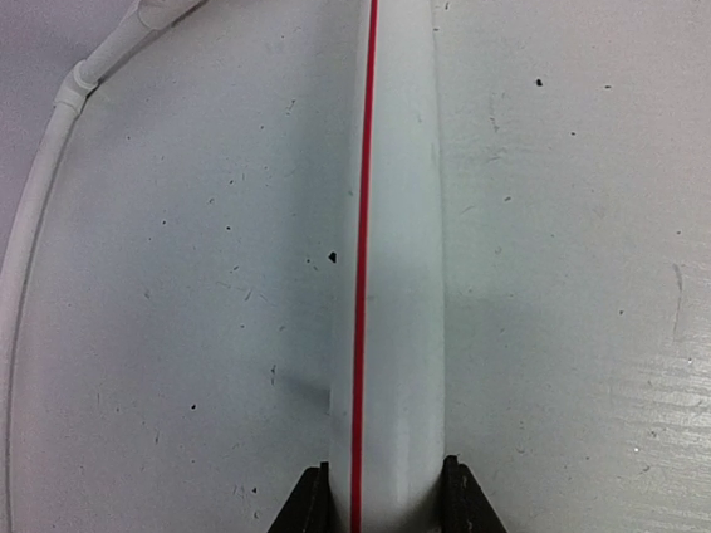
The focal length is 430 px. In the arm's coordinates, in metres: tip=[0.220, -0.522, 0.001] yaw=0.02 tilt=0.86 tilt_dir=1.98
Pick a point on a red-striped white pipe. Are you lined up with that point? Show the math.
Red-striped white pipe: at (386, 451)
Spot straight below the gripper: (392, 481)
Gap right in the picture ≈ 0.005 m
Gap up in the picture ≈ 0.009 m
Picture right, in the arm's axes = (cos(yaw), sin(yaw)) = (cos(0.02), sin(0.02)) = (1.000, 0.020)
Picture up, in the arm's axes = (-sin(yaw), cos(yaw)) = (-0.020, 1.000)
Move = gap right × picture right + gap up × picture up = 0.005 × (1.000, 0.020) + 0.009 × (-0.020, 1.000) = (0.005, 0.009) m
Goal = tip + move = (0.220, -0.522) + (0.005, 0.009) = (0.225, -0.513) m
Distance to move = √(0.005² + 0.009²) = 0.010 m
Lined up (within 0.02 m)? 0.010 < 0.02, so yes
